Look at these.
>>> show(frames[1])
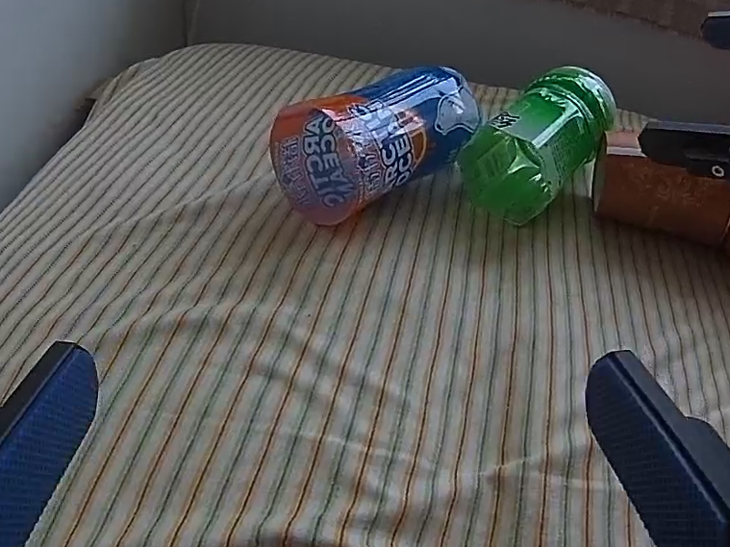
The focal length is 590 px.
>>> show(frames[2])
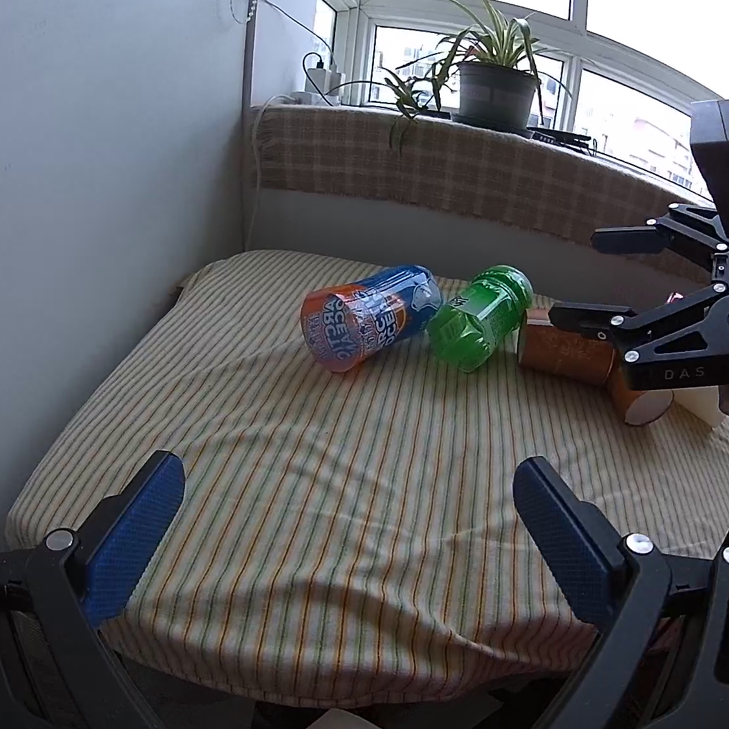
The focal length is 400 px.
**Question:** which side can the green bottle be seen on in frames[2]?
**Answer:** right

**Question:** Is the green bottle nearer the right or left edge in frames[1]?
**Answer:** right

